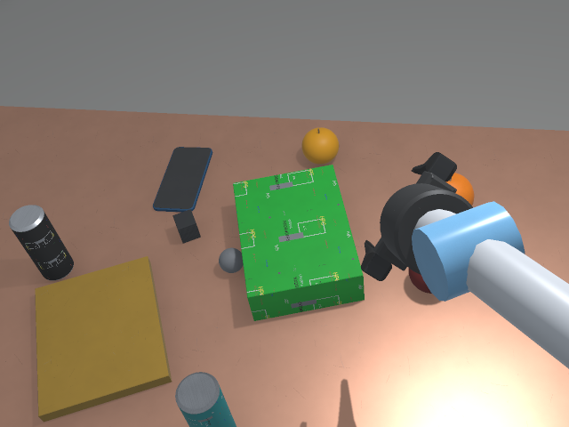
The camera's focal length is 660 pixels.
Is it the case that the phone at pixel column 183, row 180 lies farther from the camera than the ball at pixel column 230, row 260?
yes
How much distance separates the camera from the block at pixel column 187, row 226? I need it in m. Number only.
1.088
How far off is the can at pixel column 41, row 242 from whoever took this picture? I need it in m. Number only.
1.023
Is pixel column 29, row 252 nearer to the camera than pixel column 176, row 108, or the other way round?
pixel column 29, row 252
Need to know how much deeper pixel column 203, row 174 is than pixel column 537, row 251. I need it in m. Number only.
0.187
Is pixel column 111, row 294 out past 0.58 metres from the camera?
yes
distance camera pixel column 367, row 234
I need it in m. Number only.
1.079
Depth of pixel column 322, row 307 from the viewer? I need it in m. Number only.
0.995
